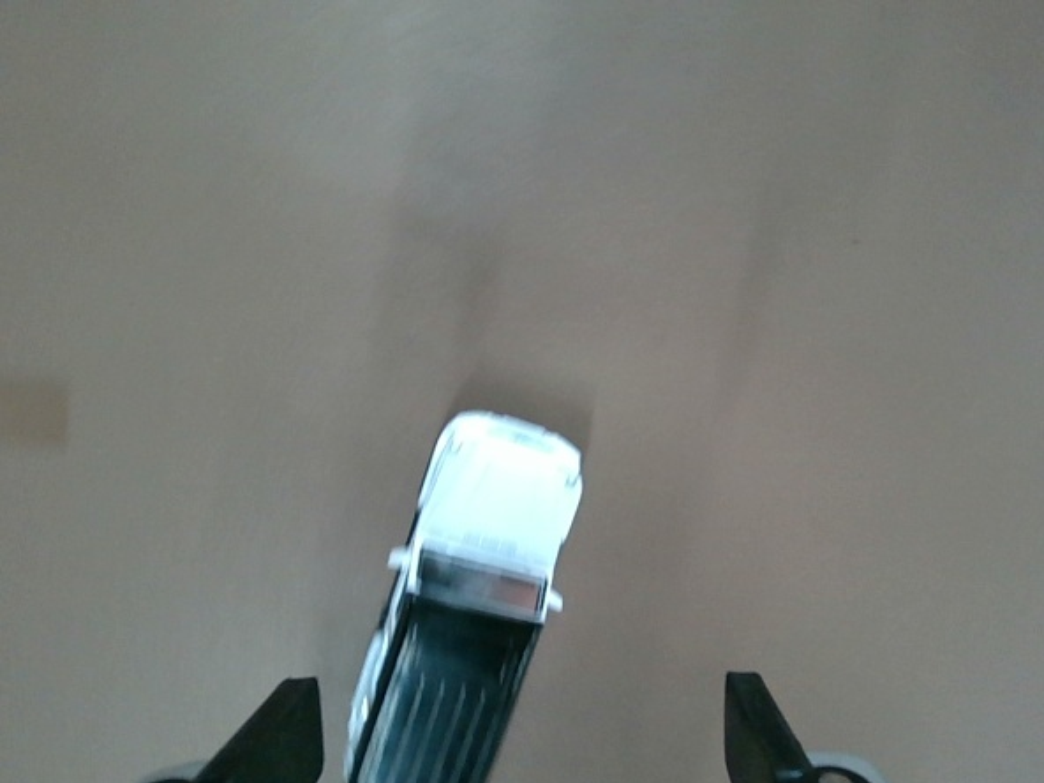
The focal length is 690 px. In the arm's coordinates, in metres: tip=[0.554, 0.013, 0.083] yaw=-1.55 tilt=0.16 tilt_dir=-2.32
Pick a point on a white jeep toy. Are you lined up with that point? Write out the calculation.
White jeep toy: at (475, 609)
Going straight down, the gripper lands at: (517, 597)
Error right in the image ≈ -0.013 m
Error up in the image ≈ -0.001 m
Image right, in the arm's axes = (cos(yaw), sin(yaw)) = (cos(-1.55), sin(-1.55)) = (0.021, -1.000)
Image up, in the arm's axes = (-sin(yaw), cos(yaw)) = (1.000, 0.021)
Move = error right × image right + error up × image up = -0.013 × (0.021, -1.000) + (-0.001) × (1.000, 0.021) = (-0.001, 0.013) m
Goal = tip + move = (0.554, 0.013) + (-0.001, 0.013) = (0.553, 0.026) m
Length of the move = √((-0.001)² + 0.013²) = 0.013 m
Lined up (within 0.02 m)? 0.013 < 0.02, so yes
